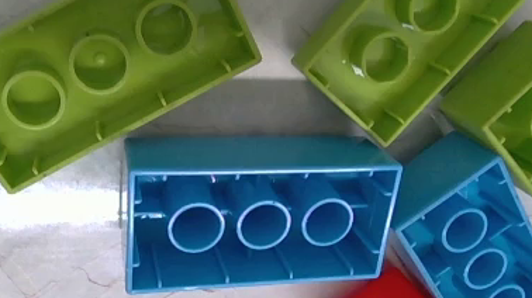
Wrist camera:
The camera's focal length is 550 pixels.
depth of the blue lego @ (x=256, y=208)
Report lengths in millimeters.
134 mm
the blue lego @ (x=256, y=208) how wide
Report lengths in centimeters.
3.5 cm
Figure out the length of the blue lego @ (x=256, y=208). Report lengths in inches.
2.5 in
